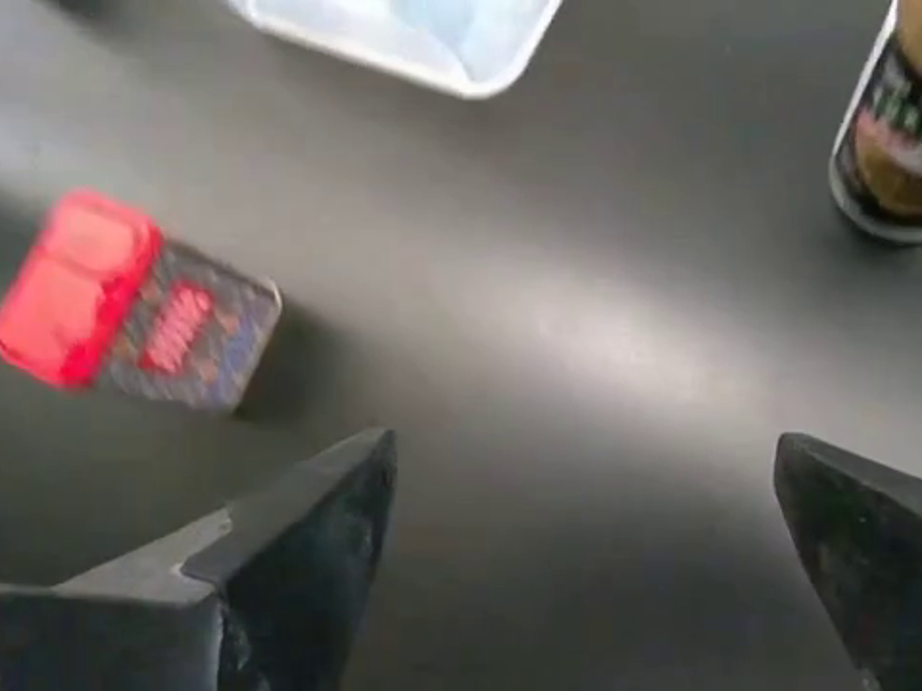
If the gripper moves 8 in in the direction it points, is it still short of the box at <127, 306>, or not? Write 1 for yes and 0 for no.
0
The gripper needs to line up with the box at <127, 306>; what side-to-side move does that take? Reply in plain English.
With respect to the gripper tips, the lateral displacement of the box at <127, 306> is 152 mm left.
